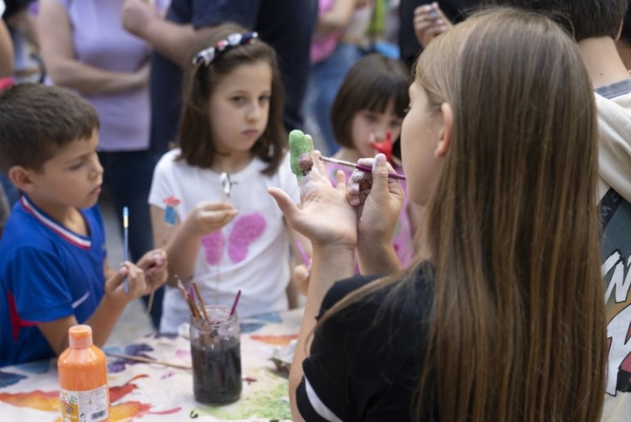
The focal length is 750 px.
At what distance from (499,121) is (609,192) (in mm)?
489

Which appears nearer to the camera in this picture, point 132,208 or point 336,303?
point 336,303

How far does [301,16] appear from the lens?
2.84 metres

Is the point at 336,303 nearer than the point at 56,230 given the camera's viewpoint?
Yes

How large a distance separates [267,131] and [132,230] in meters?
0.85

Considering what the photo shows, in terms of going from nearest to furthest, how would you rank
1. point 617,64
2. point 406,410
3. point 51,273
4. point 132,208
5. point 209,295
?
1. point 406,410
2. point 617,64
3. point 51,273
4. point 209,295
5. point 132,208

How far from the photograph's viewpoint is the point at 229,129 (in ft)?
7.89

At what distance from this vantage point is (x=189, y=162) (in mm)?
2459

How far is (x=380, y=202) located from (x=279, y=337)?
85cm

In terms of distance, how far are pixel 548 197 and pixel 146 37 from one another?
210cm

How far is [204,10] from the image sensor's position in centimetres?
266

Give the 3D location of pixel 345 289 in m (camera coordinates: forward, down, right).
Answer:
(1.10, 0.11, 0.04)

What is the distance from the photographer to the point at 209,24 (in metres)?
2.66

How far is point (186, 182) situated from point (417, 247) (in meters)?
1.39

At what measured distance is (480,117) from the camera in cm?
105

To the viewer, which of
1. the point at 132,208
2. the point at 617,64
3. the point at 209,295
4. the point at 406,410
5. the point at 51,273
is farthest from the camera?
the point at 132,208

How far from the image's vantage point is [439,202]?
1.09 meters

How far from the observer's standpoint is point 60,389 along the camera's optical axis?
1.51 meters

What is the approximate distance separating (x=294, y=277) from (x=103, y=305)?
0.49 metres

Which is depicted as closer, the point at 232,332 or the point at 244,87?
the point at 232,332

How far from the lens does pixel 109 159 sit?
10.3 feet

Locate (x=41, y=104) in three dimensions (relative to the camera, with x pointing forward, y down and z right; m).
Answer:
(1.99, -0.28, -0.73)

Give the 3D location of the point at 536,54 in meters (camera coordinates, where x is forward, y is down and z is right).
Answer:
(1.05, -0.22, 0.31)
